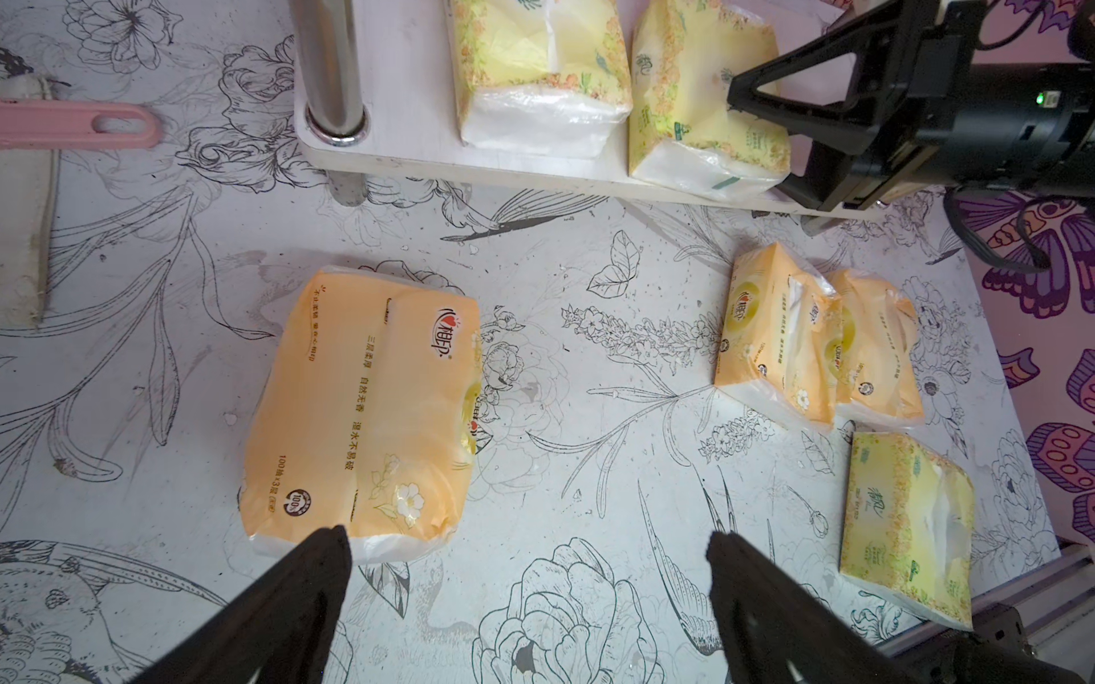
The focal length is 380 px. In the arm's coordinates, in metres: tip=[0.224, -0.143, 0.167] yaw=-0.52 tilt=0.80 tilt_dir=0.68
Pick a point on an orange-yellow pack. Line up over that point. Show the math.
Orange-yellow pack: pixel (361, 415)
Going straight down, the gripper lands at: (451, 497)
Error right in the image ≈ -0.047 m
Error up in the image ≈ 0.038 m
Image right, in the arm's axes = (cos(yaw), sin(yaw)) = (cos(-0.52), sin(-0.52)) = (0.868, -0.497)
Image up, in the arm's axes = (-sin(yaw), cos(yaw)) = (0.497, 0.868)
Move = error right × image right + error up × image up = -0.047 × (0.868, -0.497) + 0.038 × (0.497, 0.868) = (-0.022, 0.056) m
Target = tip + move = (0.224, -0.143) + (-0.022, 0.056) = (0.202, -0.087) m
Distance to move = √((-0.022)² + 0.056²) = 0.060 m
Lined up before the move (within 0.02 m)? 0.060 ≥ 0.02, so no
